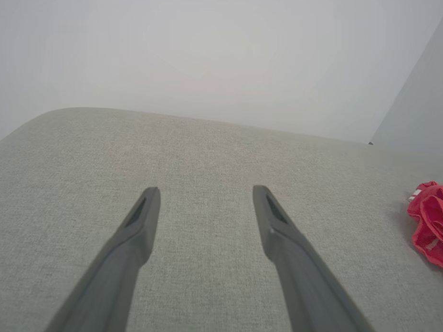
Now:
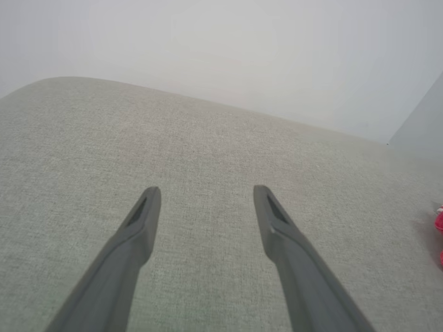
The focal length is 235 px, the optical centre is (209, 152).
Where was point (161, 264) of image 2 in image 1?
[169, 262]
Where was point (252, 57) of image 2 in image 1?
[236, 75]
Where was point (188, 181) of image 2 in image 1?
[186, 193]
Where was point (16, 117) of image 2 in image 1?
[29, 150]
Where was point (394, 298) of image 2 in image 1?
[368, 276]
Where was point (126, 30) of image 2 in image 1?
[118, 60]
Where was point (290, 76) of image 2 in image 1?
[272, 89]
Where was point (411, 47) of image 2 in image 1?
[380, 53]
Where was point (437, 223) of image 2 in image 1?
[409, 210]
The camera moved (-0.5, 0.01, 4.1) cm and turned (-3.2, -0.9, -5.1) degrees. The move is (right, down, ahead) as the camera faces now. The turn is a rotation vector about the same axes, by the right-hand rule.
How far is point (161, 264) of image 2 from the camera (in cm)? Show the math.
Match in image 1: (169, 262)
Lens distortion: small
Without the rotation = (169, 262) rotated by (3.2, 0.9, 5.1) degrees = (165, 242)
Parallax in y = 242 − 264 = -22 px
Pixels from centre = 242 − 152 = 90 px
Depth = (focal length × move down − pixels from centre × move ahead) ÷ parallax = (235 × 0.01 − 90 × 4.1) ÷ (-22) = (2.35 − 369) ÷ (-22) = -366.65 ÷ (-22) = 16.7 cm
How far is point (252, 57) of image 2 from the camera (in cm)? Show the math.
Match in image 1: (236, 75)
Lens distortion: small
Without the rotation = (236, 75) rotated by (3.2, 0.9, 5.1) degrees = (248, 63)
Parallax in y = 63 − 57 = 6 px, too small to triangulate
Estimated depth ≈ 61.2 cm
